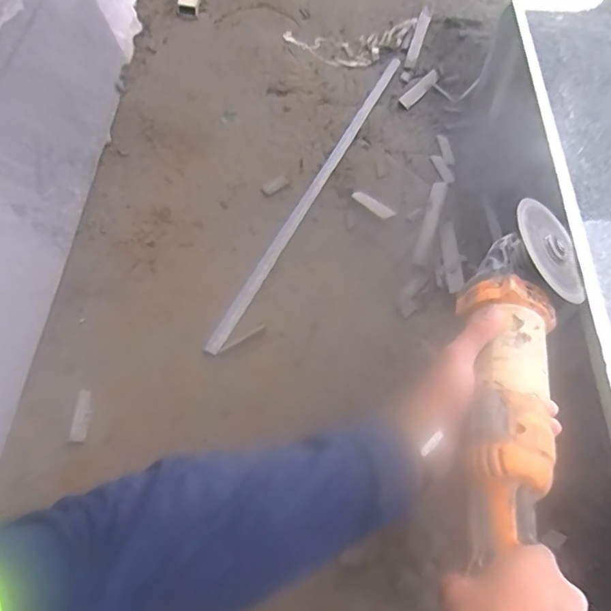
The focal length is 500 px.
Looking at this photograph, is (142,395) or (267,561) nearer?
(267,561)

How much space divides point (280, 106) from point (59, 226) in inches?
18.08

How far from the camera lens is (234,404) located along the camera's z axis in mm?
612

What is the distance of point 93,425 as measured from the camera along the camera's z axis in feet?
1.905

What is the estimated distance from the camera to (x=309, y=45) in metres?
1.055

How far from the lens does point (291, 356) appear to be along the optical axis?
648 mm

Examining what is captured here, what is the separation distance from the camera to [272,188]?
82.8cm

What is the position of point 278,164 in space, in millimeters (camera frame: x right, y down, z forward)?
(-46, -242, 858)

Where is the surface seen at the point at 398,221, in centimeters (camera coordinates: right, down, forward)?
(14.4, -13.0, 77.8)

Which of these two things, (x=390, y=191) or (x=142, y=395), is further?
(x=390, y=191)

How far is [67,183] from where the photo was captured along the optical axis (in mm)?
764

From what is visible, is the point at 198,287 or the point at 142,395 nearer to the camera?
the point at 142,395

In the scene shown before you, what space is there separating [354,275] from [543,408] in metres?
0.397

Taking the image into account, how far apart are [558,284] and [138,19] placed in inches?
41.82

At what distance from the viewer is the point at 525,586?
277mm

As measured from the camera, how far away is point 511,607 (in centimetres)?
26.6

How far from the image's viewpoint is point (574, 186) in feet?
1.729

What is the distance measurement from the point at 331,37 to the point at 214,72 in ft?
0.900

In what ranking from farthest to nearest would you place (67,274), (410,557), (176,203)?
(176,203), (67,274), (410,557)

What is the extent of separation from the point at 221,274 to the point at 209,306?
0.197ft

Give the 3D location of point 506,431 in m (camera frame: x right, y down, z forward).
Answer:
(0.142, 0.089, 0.354)

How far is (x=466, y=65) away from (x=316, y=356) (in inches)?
28.61

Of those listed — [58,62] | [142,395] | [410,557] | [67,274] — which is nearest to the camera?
[410,557]
